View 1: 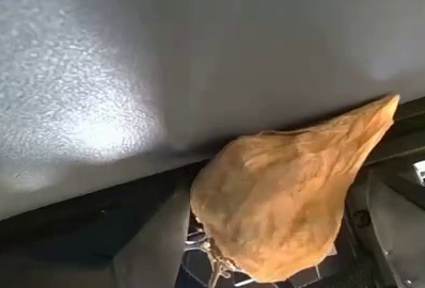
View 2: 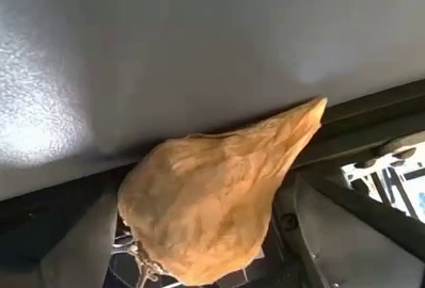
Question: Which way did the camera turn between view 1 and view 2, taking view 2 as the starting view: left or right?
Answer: left

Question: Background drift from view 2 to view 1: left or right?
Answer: right

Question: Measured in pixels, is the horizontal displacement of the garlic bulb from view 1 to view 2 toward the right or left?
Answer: left

